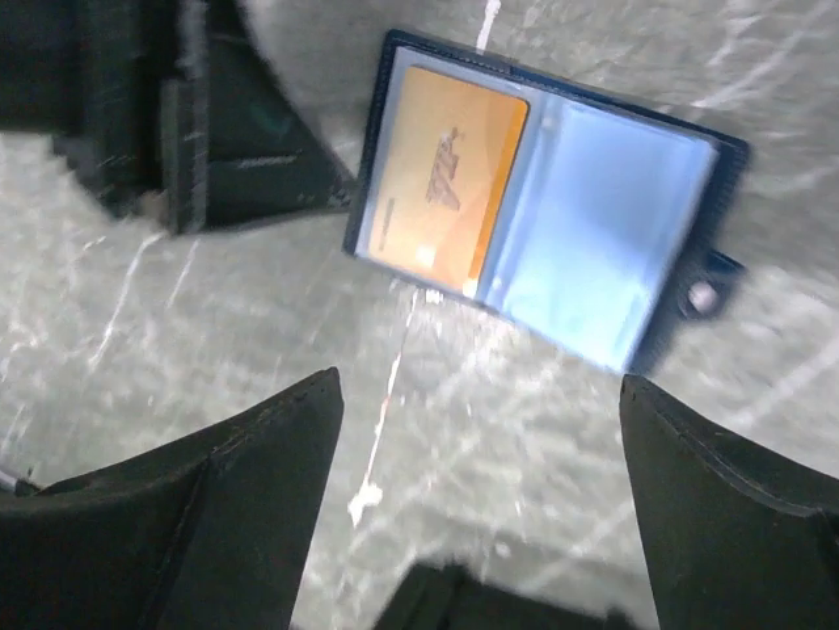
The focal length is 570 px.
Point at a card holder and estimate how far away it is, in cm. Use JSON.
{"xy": [544, 196], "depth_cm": 23.5}
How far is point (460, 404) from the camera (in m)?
0.287
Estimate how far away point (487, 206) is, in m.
0.243
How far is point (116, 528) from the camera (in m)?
0.063
